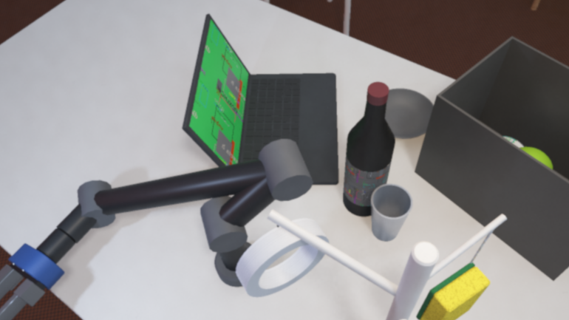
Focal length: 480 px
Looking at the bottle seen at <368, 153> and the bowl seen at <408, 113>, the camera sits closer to the bottle.
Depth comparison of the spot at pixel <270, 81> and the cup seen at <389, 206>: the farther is the spot at pixel <270, 81>.
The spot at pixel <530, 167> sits 0.69 metres from the camera.
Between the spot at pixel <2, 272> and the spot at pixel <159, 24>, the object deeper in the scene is the spot at pixel <159, 24>.
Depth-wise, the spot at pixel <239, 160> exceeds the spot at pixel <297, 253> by 0.40 metres.
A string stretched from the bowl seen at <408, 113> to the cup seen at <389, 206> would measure 0.26 metres.
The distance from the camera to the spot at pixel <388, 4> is 2.61 metres.
